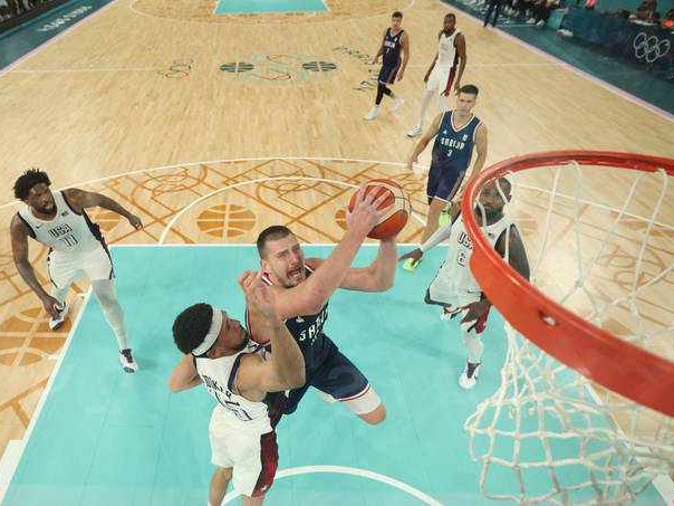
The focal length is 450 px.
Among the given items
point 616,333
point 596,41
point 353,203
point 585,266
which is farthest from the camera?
point 596,41

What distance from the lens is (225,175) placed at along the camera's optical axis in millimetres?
6900

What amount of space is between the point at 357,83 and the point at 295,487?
9549mm

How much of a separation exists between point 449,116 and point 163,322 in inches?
140

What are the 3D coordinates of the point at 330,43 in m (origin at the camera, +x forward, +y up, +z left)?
(13.91, 6.46, 0.19)

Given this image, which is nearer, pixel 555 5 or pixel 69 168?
pixel 69 168

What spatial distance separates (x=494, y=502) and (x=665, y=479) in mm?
1239

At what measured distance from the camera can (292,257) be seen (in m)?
2.46

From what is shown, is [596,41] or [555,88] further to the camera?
[596,41]

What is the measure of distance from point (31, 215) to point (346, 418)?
2.81m

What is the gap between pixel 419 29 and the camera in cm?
1565

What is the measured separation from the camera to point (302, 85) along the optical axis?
10592 mm

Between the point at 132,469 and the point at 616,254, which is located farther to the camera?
the point at 616,254

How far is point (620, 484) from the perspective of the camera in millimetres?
2103

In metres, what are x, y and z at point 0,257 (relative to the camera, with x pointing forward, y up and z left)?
(5.13, -0.05, 3.80)

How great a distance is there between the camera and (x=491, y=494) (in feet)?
10.1

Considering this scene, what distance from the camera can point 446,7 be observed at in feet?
63.7

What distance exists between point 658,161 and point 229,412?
2.62 m

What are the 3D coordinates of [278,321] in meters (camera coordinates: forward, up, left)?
(1.66, -0.25, 0.22)

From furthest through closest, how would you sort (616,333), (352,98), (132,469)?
1. (352,98)
2. (616,333)
3. (132,469)

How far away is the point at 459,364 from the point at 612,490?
4.56 ft

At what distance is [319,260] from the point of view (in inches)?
116

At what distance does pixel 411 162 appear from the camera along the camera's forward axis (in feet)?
16.8
